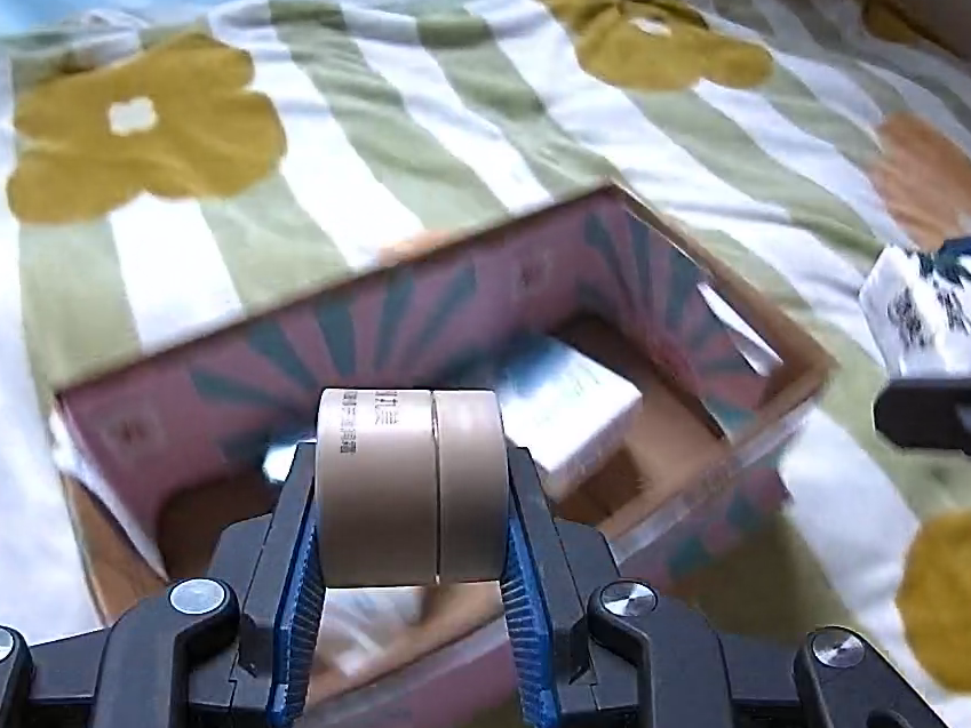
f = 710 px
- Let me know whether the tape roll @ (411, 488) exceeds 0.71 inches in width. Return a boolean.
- True
